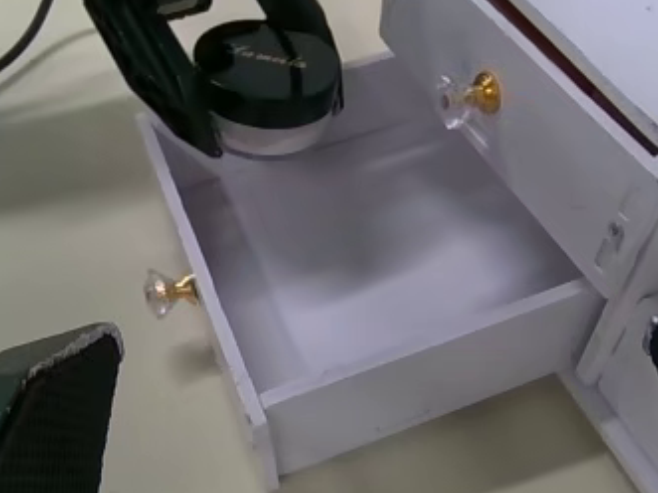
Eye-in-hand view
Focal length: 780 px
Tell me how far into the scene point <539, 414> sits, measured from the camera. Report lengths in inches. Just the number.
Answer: 11.1
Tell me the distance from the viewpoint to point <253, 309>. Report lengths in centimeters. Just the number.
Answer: 29.5
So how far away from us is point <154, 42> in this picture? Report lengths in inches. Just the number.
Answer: 10.6
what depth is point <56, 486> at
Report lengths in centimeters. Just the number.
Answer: 7.8
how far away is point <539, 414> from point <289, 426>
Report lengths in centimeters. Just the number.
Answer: 9.9
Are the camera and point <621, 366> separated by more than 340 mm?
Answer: No
